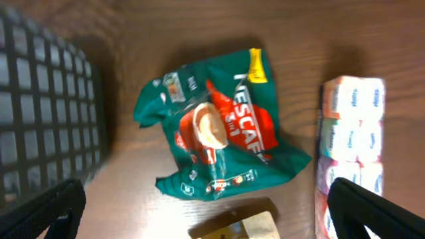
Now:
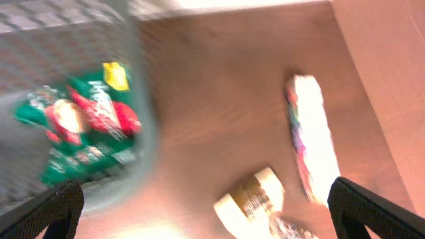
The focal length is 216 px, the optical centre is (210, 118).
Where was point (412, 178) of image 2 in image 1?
out of view
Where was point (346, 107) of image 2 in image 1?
out of view
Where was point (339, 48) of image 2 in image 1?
out of view
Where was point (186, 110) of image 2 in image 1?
hidden
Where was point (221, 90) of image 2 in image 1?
hidden
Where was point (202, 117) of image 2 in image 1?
hidden
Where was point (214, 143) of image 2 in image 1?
hidden
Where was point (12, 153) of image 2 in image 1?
out of view
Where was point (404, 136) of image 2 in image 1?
out of view
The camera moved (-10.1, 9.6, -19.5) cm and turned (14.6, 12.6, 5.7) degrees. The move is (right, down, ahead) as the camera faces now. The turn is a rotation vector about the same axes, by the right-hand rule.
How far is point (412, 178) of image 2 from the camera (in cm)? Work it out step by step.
In image 1: out of view, so can't triangulate
Depth by eye ≈ 50.6 cm
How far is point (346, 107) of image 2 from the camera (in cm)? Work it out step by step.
In image 1: out of view, so can't triangulate
Depth by eye ≈ 56.4 cm
